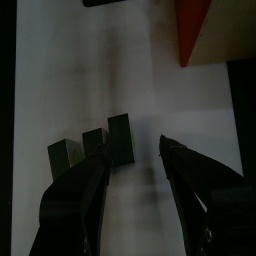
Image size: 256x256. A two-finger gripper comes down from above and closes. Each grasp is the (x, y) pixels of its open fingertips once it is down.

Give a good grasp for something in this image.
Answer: [[105, 148], [142, 137]]

